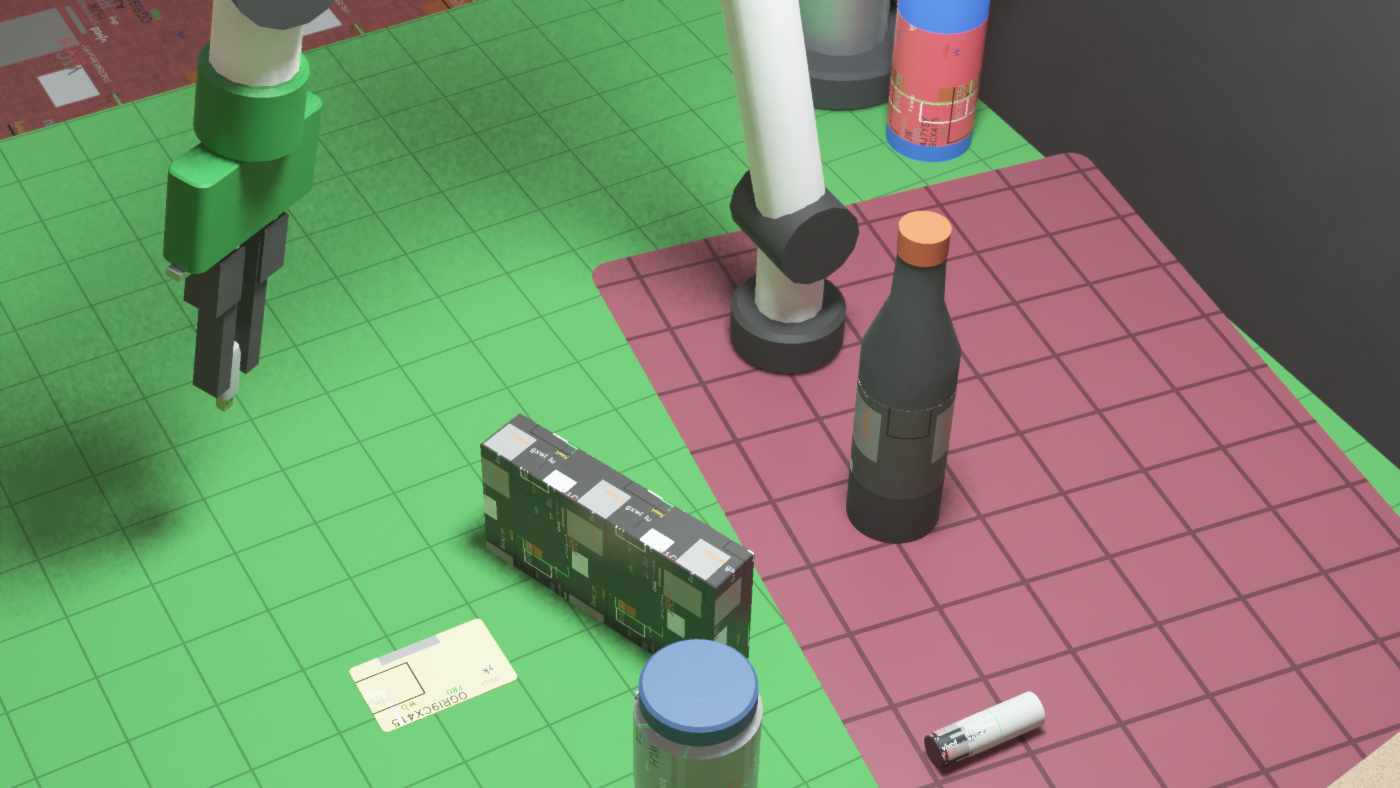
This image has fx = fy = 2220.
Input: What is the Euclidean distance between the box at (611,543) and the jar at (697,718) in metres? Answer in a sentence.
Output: The distance of the box at (611,543) from the jar at (697,718) is about 0.20 m.
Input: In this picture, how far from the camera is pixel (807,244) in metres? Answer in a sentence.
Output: From where the picture was taken, pixel (807,244) is about 1.44 m away.
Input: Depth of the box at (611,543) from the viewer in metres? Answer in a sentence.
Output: The camera's distance to the box at (611,543) comes out to 1.29 m.
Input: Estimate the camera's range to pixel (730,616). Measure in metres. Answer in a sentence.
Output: The estimated depth of pixel (730,616) from the camera is 1.28 m.
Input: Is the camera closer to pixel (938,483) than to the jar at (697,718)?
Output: No.
